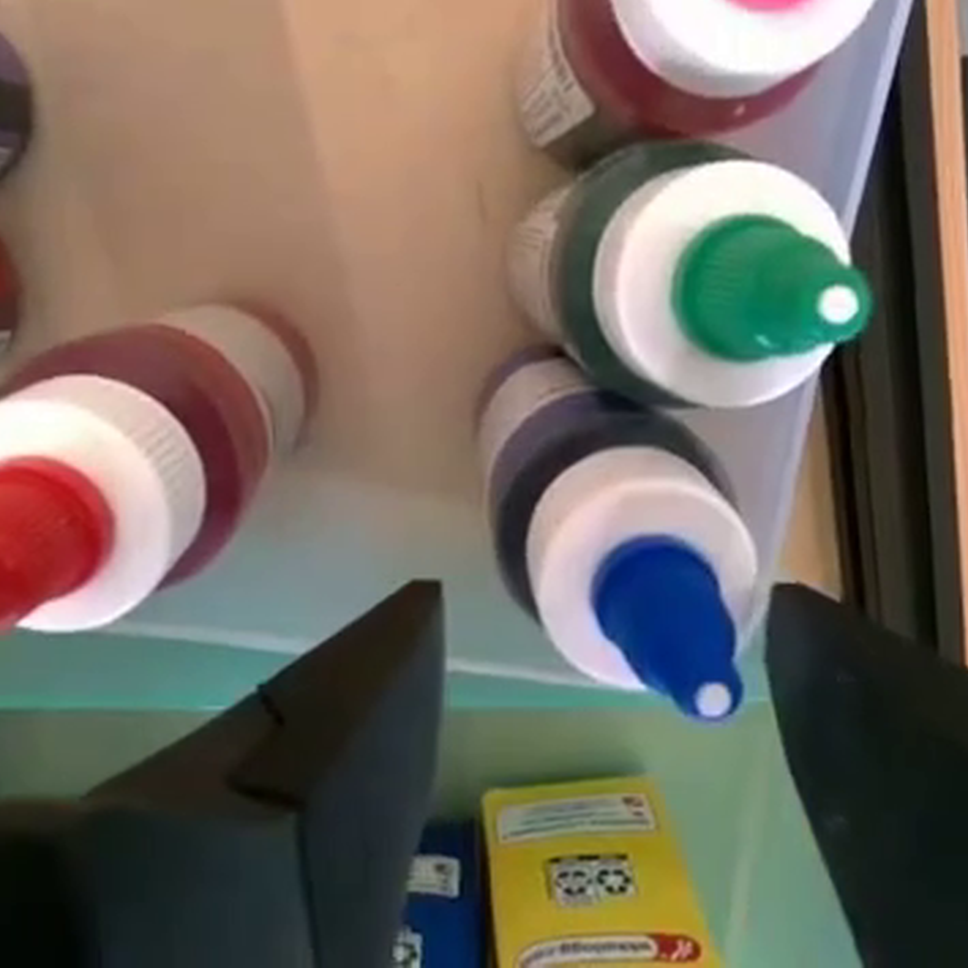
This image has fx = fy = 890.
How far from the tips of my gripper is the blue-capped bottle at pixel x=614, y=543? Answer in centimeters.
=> About 1.3 centimeters.
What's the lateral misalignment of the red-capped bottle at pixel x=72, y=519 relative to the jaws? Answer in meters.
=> 0.058 meters to the left.
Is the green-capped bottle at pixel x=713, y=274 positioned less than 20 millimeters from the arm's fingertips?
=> No.
